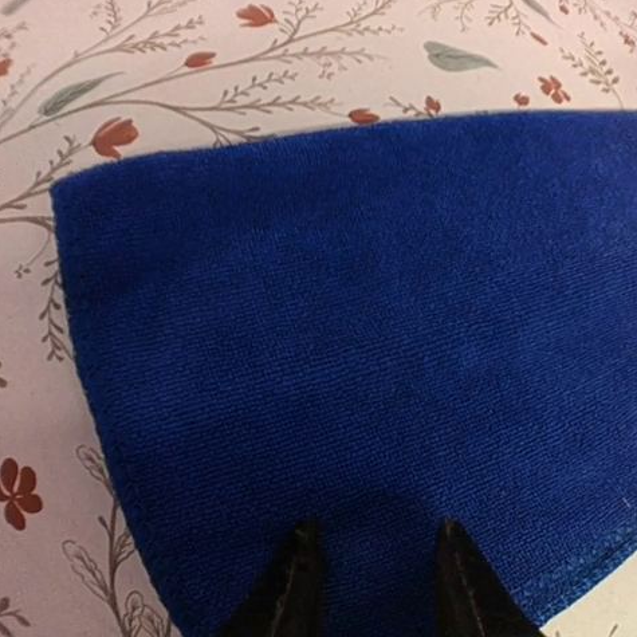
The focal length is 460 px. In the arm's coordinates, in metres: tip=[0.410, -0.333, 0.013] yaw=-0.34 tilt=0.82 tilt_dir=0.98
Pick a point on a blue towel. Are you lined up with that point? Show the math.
Blue towel: pixel (421, 329)
Spot straight below the gripper: (377, 538)
Error right in the image ≈ 0.011 m
Error up in the image ≈ 0.050 m
Image right, in the arm's axes = (cos(yaw), sin(yaw)) = (cos(-0.34), sin(-0.34)) = (0.943, -0.333)
Image up, in the arm's axes = (-sin(yaw), cos(yaw)) = (0.333, 0.943)
Move = error right × image right + error up × image up = 0.011 × (0.943, -0.333) + 0.050 × (0.333, 0.943) = (0.027, 0.043) m
Goal = tip + move = (0.410, -0.333) + (0.027, 0.043) = (0.437, -0.290) m
Length of the move = √(0.027² + 0.043²) = 0.051 m
Lined up (within 0.02 m)? 0.051 ≥ 0.02, so no
